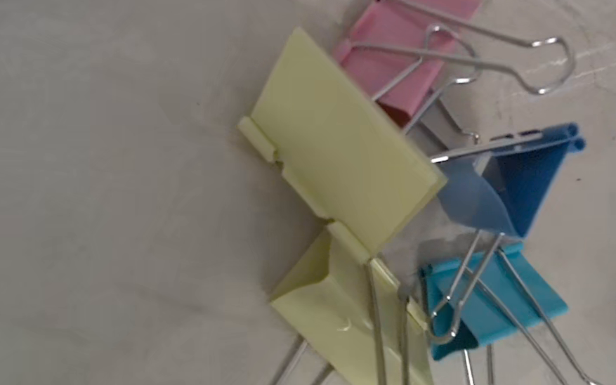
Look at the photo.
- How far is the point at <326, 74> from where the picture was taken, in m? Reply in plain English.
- The camera sees the point at <326, 74> at a depth of 0.121m.
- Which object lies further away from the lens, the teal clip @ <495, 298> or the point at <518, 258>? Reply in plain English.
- Comparing how far the teal clip @ <495, 298> and the point at <518, 258> are from the camera, the farther is the point at <518, 258>.
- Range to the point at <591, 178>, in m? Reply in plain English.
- From where the picture was taken, the point at <591, 178> is about 0.224m away.
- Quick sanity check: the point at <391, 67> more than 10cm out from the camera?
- yes
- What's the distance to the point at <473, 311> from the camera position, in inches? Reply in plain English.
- In camera coordinates, the point at <473, 311> has a depth of 6.2in.
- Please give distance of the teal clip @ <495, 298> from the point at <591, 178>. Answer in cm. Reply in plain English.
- The direct distance between the teal clip @ <495, 298> and the point at <591, 178> works out to 10.9cm.
